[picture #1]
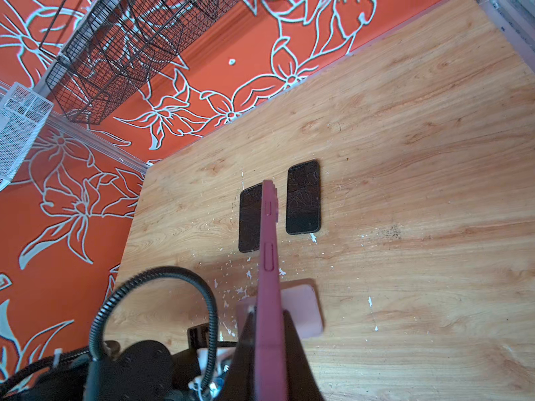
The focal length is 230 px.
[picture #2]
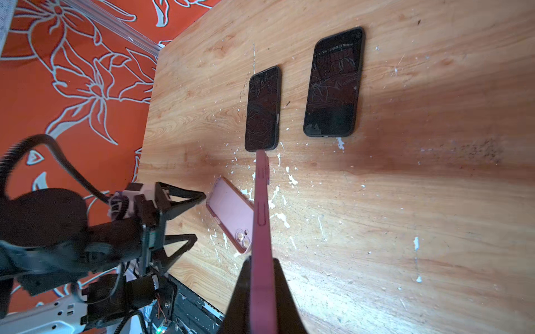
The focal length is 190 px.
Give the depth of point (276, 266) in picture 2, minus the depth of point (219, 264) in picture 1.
-45.9cm

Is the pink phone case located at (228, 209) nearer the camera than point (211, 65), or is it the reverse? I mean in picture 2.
The pink phone case located at (228, 209)

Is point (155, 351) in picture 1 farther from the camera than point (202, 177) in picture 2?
No

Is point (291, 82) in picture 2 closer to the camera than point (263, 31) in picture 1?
Yes

